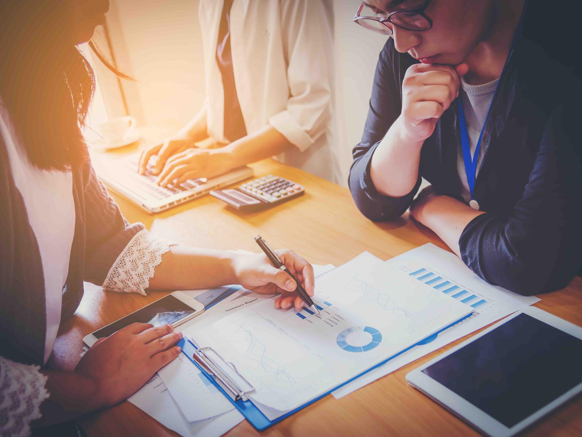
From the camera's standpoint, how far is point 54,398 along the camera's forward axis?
0.47 meters

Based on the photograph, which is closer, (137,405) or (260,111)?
(137,405)

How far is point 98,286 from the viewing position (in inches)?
31.0

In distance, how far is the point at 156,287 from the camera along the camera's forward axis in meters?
0.76

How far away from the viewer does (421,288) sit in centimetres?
70

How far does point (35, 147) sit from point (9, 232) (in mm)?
126

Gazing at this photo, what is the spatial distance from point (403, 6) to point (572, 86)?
0.99 ft

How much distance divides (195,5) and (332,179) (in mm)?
1057

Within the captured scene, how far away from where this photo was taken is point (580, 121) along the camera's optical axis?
626 mm

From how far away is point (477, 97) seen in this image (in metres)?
0.79

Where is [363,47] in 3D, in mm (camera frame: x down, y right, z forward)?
(-730, 310, 1684)

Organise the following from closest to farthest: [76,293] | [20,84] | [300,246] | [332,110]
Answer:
[20,84] → [76,293] → [300,246] → [332,110]

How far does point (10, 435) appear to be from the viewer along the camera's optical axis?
0.40 meters

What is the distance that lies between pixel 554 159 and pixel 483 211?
213 mm

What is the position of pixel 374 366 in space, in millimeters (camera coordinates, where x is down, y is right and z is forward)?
(207, 117, 551)

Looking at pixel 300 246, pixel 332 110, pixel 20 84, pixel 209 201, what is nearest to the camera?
pixel 20 84

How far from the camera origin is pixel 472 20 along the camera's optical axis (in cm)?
69

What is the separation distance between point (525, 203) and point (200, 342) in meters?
0.59

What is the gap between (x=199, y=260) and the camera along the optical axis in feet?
2.53

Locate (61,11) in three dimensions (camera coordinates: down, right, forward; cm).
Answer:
(-28, -31, 52)

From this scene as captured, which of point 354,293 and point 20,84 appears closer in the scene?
point 20,84

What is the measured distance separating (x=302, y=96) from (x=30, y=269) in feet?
3.59
